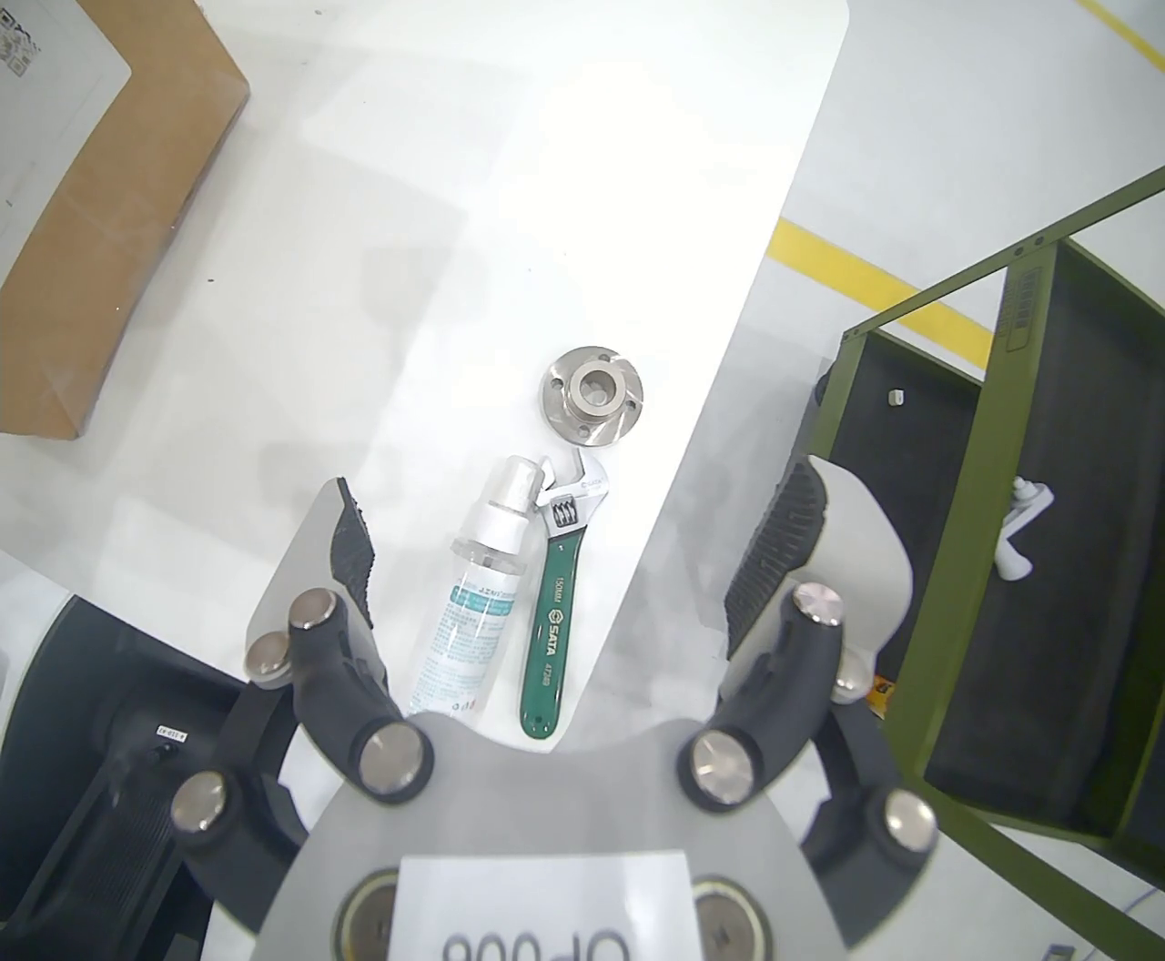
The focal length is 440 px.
Can you tell whether the round metal flange is broader than 5 inches? Yes or no? no
Any idea how far the round metal flange seen at (594, 391) is from the green cart seen at (975, 541)? Estimated: 18.7 inches.
i need the depth for the green-handled wrench I'd say 9.2 inches.
Work out how far the green-handled wrench seen at (555, 602) is from the spray bottle seen at (483, 593). They're about 1.8 inches apart.
